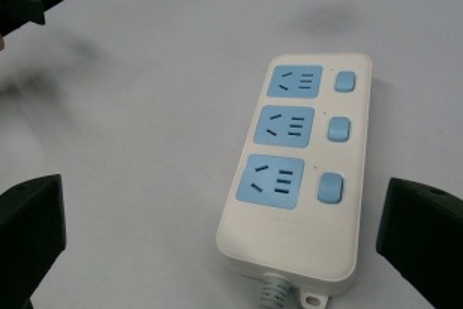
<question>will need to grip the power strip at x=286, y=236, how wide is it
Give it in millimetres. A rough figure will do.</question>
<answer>70</answer>
